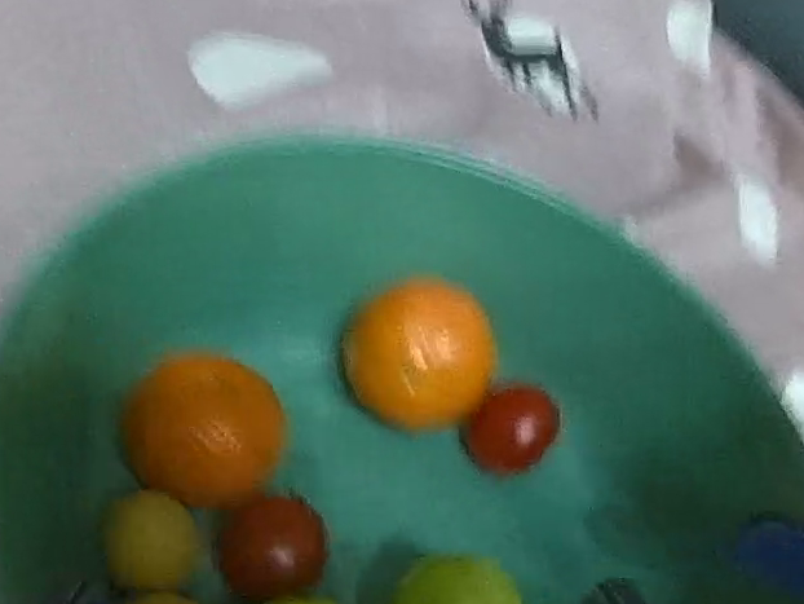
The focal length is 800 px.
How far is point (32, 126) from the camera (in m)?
0.302
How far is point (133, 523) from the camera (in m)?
0.194
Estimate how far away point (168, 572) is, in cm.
19.1
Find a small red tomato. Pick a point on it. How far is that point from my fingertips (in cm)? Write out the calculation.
Where the fingertips would meet: at (347, 587), depth: about 13.1 cm
Small red tomato: at (273, 543), depth: about 19.8 cm
Forward = object depth - fingertip depth = 19.8 - 13.1 = 6.7 cm
Right of the fingertips: about -1.9 cm
Down from the fingertips: about 0.7 cm
Total distance = sqrt(forward^2 + right^2 + down^2) = sqrt(6.7^2 + (-1.9)^2 + 0.7^2) = 7.0 cm
